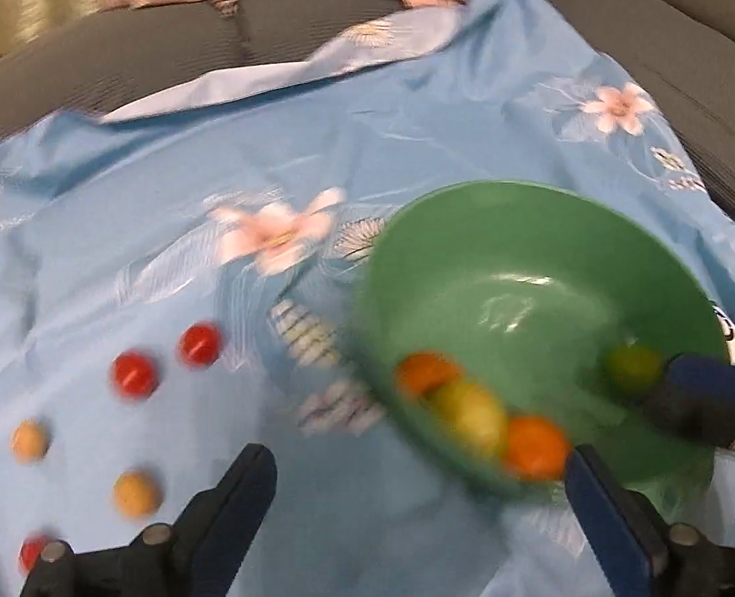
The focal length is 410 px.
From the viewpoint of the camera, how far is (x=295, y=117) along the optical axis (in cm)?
46.9

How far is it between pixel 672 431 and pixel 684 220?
1.266 ft

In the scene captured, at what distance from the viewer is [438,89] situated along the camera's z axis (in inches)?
21.23

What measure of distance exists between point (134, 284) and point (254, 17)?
0.437 m

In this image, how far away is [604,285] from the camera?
25.5 centimetres

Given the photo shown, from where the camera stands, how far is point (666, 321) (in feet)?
0.691

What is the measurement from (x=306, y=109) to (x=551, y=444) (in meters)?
0.474

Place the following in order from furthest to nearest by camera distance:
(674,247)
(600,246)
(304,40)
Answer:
(304,40) → (674,247) → (600,246)

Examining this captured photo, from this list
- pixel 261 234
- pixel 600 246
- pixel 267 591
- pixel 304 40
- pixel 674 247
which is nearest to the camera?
pixel 267 591

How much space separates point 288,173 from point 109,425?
26.7cm

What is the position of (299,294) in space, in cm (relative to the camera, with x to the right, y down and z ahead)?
(-4.1, -0.3, 24.9)

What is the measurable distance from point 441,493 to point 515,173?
1.179 feet

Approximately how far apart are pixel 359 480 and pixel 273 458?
0.088 meters

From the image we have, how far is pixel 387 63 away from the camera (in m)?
0.525

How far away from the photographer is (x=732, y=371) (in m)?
0.117

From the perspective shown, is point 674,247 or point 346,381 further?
point 674,247

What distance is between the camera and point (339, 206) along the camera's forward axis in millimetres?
308

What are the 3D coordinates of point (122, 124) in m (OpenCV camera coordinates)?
(-0.304, -0.216, 0.407)

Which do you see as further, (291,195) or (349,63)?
(349,63)

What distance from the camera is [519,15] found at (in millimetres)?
552

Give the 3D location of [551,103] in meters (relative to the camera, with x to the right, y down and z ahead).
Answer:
(0.271, -0.311, 0.542)

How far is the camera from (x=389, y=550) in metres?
0.159

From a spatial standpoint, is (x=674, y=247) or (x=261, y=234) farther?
(x=674, y=247)
